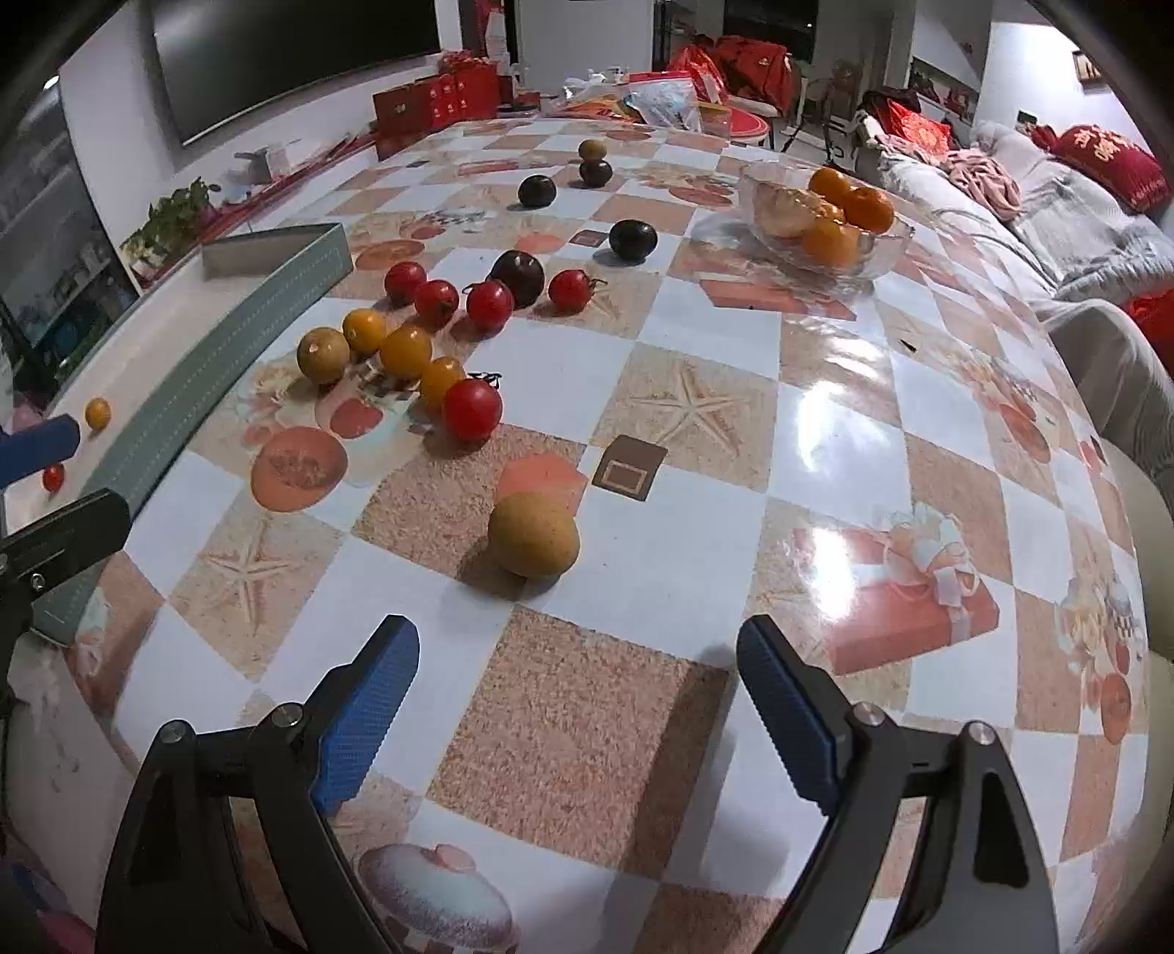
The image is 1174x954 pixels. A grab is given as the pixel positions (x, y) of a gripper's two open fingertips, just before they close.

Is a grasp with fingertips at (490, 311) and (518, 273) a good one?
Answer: No

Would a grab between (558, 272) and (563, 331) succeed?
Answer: No

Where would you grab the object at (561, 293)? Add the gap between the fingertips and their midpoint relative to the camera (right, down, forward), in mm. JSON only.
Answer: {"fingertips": [[582, 336], [587, 269]], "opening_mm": 60, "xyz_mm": [4, -96, 198]}

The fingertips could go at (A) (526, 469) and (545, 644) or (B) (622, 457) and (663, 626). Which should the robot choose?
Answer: A

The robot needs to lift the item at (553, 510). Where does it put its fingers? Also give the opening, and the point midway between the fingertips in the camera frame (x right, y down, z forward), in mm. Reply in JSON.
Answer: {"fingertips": [[458, 564], [612, 531]], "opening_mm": 47, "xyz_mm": [-12, 13, 131]}

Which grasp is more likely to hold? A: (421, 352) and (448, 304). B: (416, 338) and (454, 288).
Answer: B

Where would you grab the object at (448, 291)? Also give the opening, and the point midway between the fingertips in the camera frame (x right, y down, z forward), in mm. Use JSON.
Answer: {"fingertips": [[423, 337], [463, 290]], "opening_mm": 40, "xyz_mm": [-63, -90, 195]}

